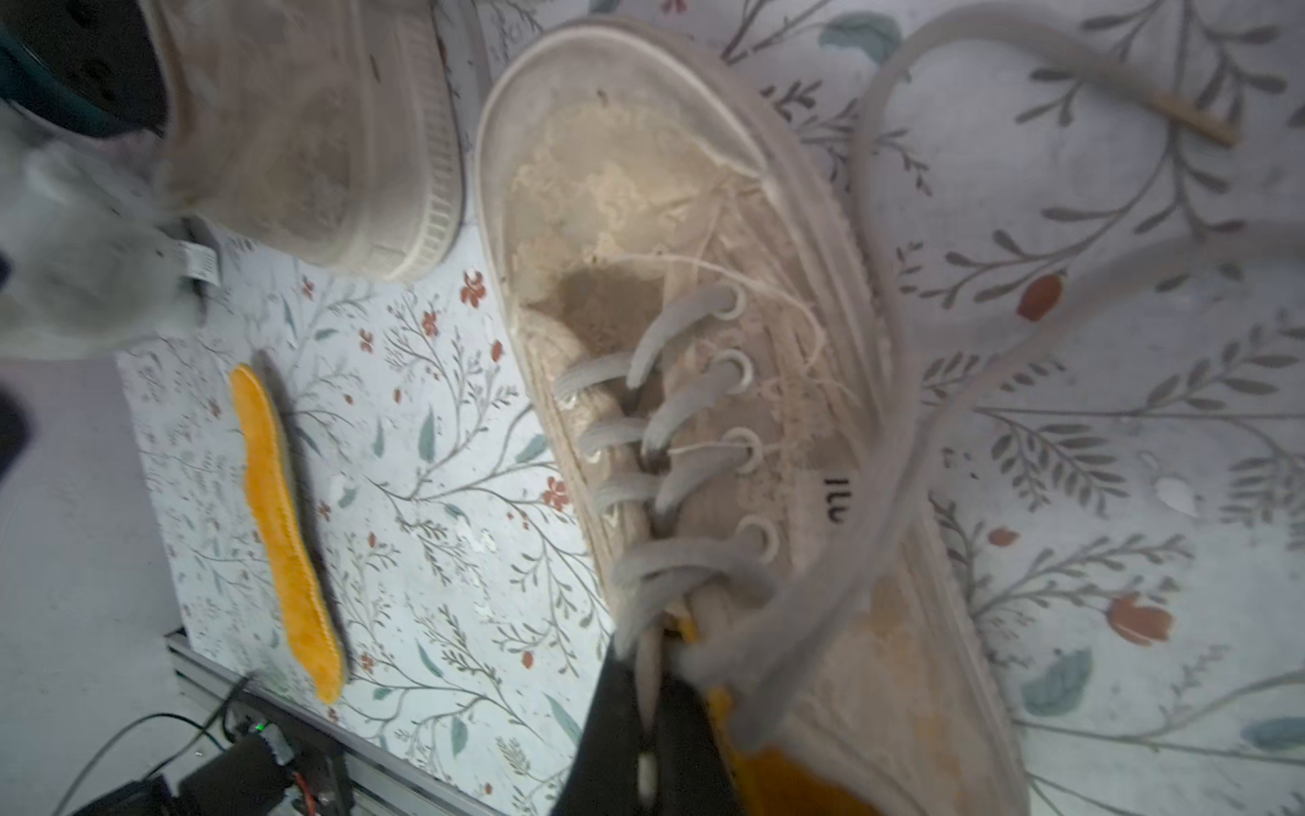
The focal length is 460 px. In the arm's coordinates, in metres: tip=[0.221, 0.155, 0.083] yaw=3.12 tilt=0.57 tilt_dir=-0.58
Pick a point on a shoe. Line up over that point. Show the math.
Shoe: pixel (310, 140)
Where the gripper would land: (755, 518)
Gap right in the picture ~ -0.145 m
Gap up in the picture ~ 0.122 m
Picture right, in the arm's axes = (cos(yaw), sin(yaw)) = (cos(3.12), sin(3.12)) = (-1.000, 0.022)
Picture up, in the arm's axes = (-sin(yaw), cos(yaw)) = (-0.022, -1.000)
Move = gap right * picture right + gap up * picture up = -0.145 * (-1.000, 0.022) + 0.122 * (-0.022, -1.000) = (0.142, -0.125) m
Goal = tip + move = (0.221, 0.155) + (0.142, -0.125) = (0.363, 0.030) m
Length of the move = sqrt(0.142**2 + (-0.125)**2) = 0.189 m
Lined up to begin with (within 0.02 m)? 0.189 >= 0.02, so no
